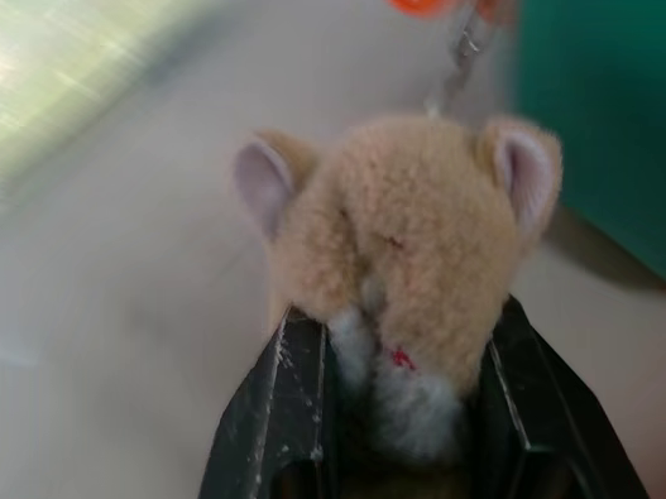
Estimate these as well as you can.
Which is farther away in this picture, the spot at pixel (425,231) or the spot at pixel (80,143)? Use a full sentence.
Between the spot at pixel (425,231) and the spot at pixel (80,143), the one lying at greater depth is the spot at pixel (80,143).

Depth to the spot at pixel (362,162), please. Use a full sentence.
As far as I can tell, the spot at pixel (362,162) is 7.4 cm from the camera.

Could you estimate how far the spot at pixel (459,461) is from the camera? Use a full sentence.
As far as I can tell, the spot at pixel (459,461) is 6.9 cm from the camera.

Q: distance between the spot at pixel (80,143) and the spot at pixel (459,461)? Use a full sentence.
A straight line from the spot at pixel (80,143) to the spot at pixel (459,461) would be 23.2 cm long.

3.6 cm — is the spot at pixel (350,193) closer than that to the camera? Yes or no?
no

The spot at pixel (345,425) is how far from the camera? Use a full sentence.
The distance between the lens and the spot at pixel (345,425) is 7.2 cm.

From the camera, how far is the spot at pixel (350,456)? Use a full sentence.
Measured from the camera, the spot at pixel (350,456) is 7.2 cm away.

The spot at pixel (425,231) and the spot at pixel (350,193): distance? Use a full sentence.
The real-world distance between the spot at pixel (425,231) and the spot at pixel (350,193) is approximately 1.3 cm.

